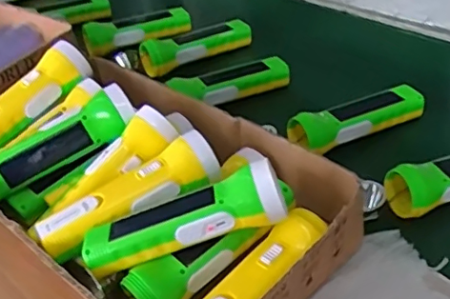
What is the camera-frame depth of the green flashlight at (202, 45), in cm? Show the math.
Edge pixels: (139, 61), (252, 35)
Real size parallel to the image plane ≈ 16.5 cm
Apparent size = √((252 − 139)² + (61 − 35)²) = 116 px
Focal length ≈ 560 px
Distance from the camera = focal length × real size / apparent size = 560 × 16.5 / 116 = 79.7 cm
